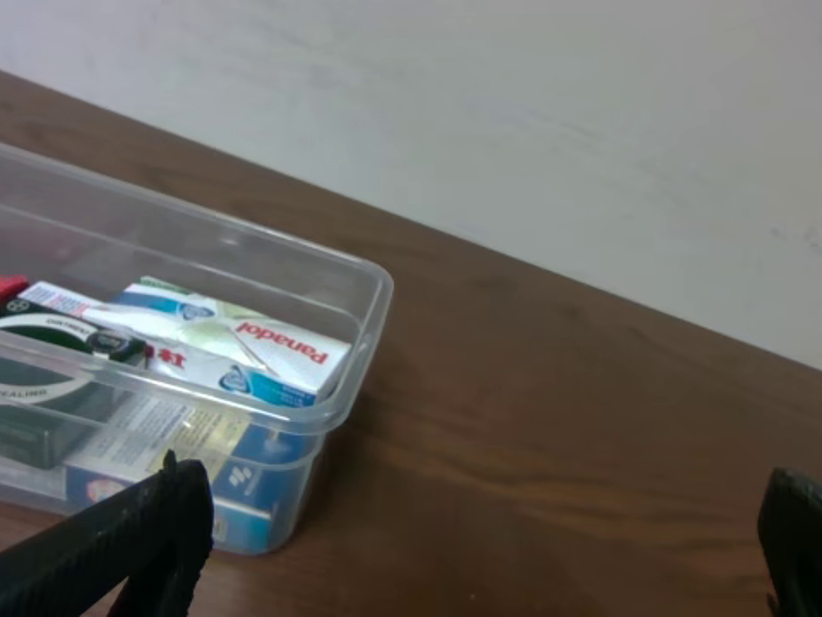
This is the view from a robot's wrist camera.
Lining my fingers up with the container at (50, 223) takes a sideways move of 242 mm to the left.
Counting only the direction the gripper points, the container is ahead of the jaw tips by 222 mm.
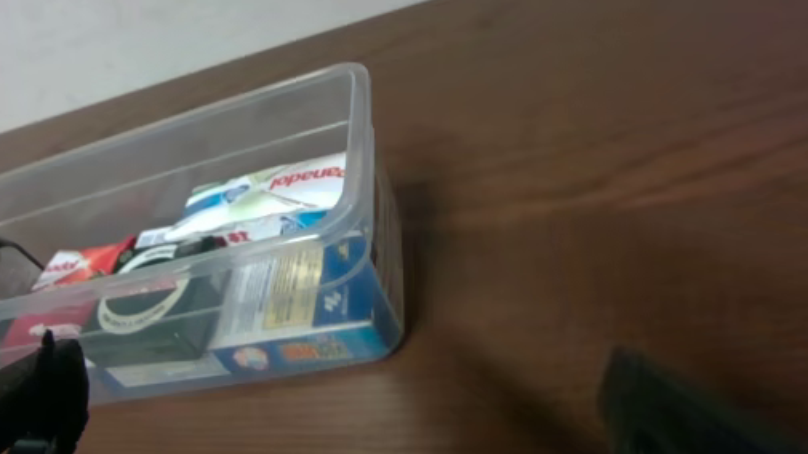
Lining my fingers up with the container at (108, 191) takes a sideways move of 163 mm to the left.
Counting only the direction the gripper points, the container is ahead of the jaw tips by 251 mm.
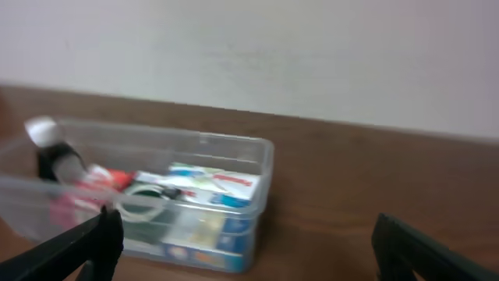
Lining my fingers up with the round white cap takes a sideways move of 251 mm to the left.
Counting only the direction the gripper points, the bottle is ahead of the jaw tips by 206 mm.
